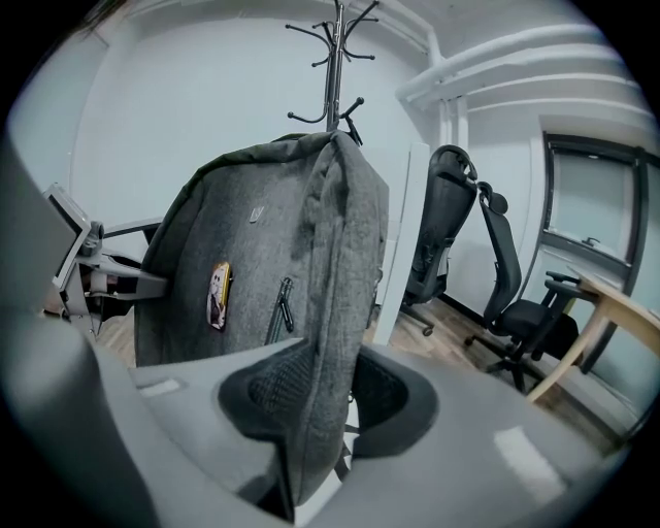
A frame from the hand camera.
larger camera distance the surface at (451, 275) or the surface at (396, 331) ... surface at (451, 275)
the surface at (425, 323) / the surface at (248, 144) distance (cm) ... 181.5
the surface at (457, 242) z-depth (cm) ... 127.4
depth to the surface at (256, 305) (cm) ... 13.4
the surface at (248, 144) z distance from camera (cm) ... 85.9
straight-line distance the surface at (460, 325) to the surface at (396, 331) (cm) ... 63.8
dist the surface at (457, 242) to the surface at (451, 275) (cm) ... 33.9
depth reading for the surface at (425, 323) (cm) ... 101.8
